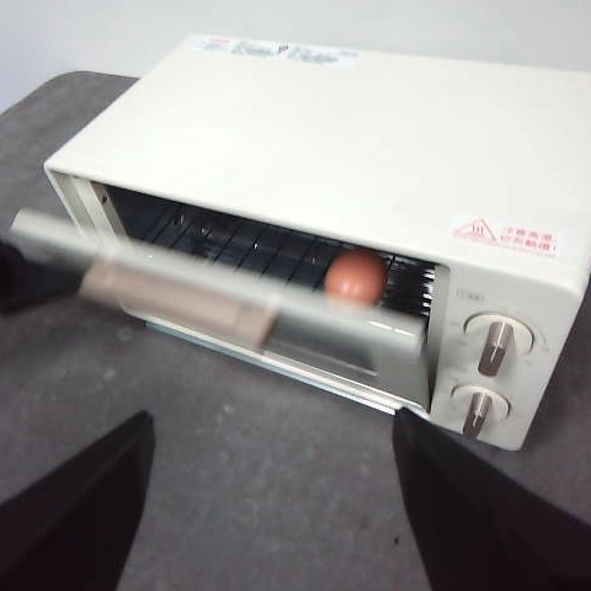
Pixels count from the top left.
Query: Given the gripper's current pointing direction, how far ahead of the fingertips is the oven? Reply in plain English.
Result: 290 mm.
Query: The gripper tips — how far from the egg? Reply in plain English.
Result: Around 297 mm, I'd say.
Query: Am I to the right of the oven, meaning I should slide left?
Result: nope
